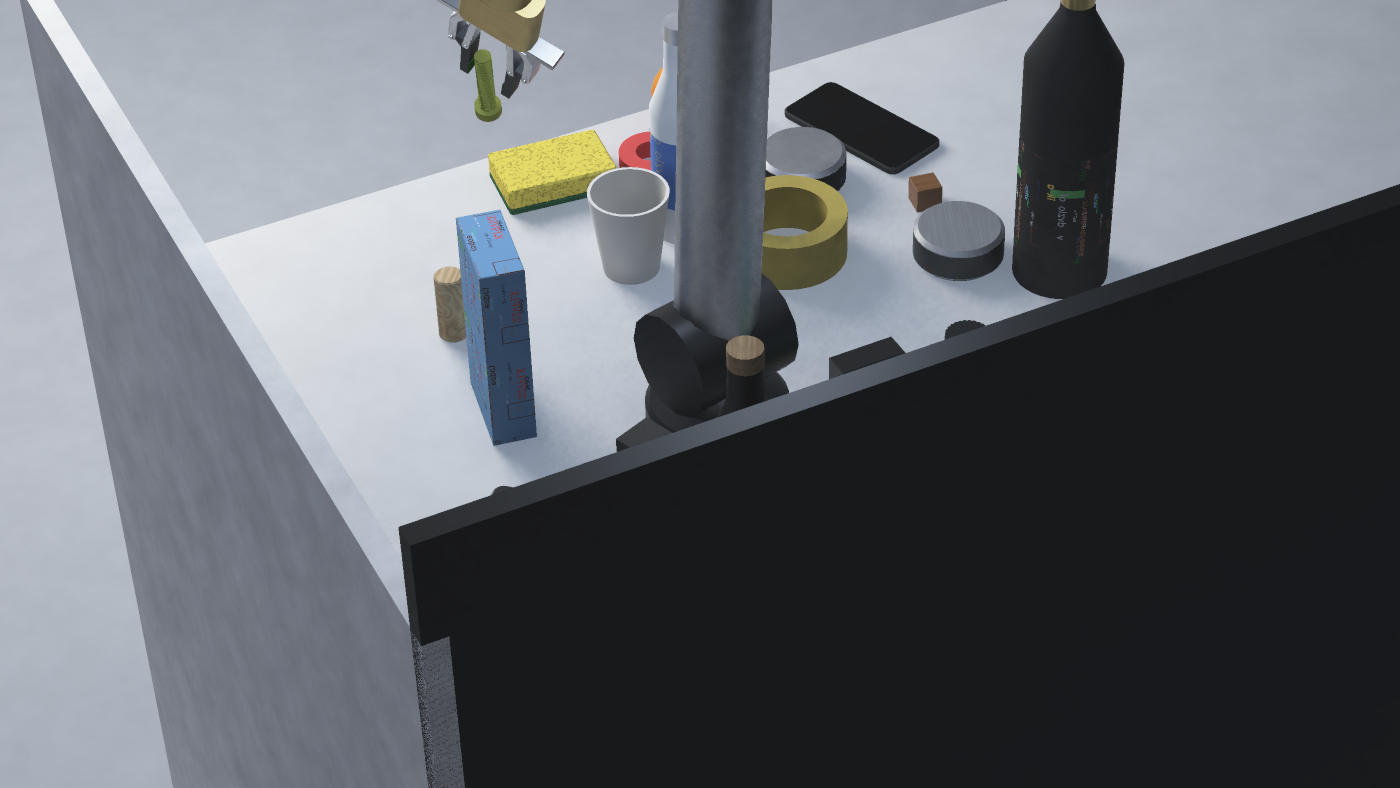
The range from the camera to pixel x=777, y=350 is 2.62 m.
Seen from the camera, the cylinder at x=449, y=304 lies at a depth of 2.76 m.
The can at x=958, y=240 appears at a camera distance of 2.84 m.
The camera is separated from the sponge at x=548, y=171 by 2.94 m.
